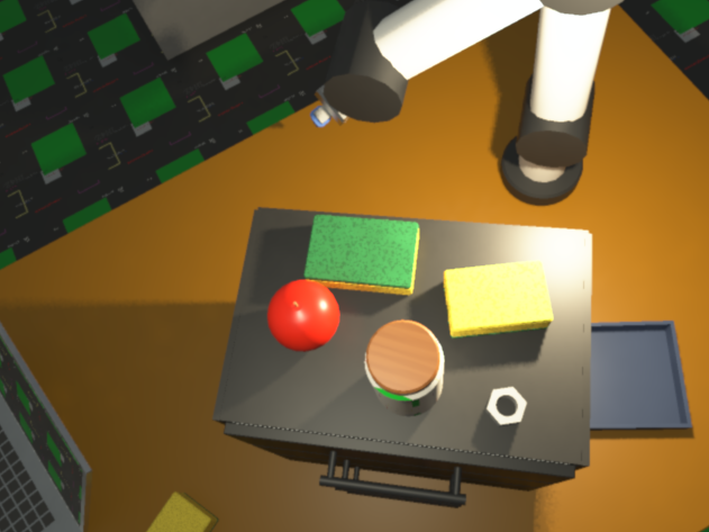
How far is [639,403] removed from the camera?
0.95m

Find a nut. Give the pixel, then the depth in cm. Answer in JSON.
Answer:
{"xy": [511, 396], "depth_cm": 62.0}

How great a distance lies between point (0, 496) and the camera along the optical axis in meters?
0.99

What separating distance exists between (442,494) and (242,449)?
419 mm

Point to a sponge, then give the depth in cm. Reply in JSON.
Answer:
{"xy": [362, 254], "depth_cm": 67.6}

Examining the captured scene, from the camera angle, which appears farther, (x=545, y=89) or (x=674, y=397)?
(x=674, y=397)

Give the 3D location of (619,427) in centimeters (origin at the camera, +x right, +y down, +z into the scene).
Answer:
(36.7, 22.4, 91.6)

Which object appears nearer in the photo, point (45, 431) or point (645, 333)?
point (45, 431)

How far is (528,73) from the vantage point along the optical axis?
1166 millimetres

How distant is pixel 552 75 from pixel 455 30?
0.537 ft

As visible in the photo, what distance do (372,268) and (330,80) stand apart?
24.6 cm

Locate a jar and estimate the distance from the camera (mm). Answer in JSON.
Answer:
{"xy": [405, 367], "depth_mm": 537}

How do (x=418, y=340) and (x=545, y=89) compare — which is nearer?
(x=418, y=340)

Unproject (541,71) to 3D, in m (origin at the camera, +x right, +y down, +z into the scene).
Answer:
(0.232, -0.242, 0.825)

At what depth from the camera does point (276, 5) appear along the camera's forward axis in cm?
238.2

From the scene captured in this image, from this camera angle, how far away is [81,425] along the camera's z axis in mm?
1032

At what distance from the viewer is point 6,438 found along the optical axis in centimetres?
102.5

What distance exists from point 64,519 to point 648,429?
0.85 m

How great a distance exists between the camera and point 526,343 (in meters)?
0.65

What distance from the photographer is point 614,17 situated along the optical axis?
1187 mm
